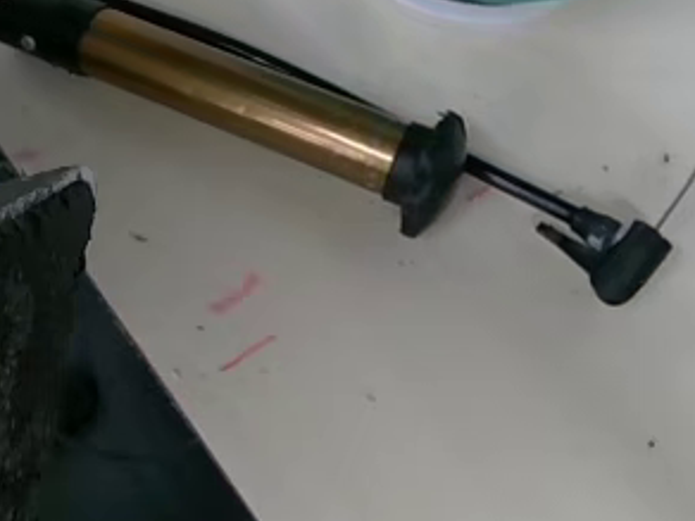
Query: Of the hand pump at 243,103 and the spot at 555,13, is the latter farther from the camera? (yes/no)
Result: Yes.
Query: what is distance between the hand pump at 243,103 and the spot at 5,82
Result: 9.9 centimeters.
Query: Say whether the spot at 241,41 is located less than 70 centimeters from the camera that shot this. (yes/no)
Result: Yes.
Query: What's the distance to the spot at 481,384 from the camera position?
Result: 31.9 centimeters.
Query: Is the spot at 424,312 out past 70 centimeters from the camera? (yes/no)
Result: No.
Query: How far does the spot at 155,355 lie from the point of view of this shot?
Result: 31.5 centimeters.
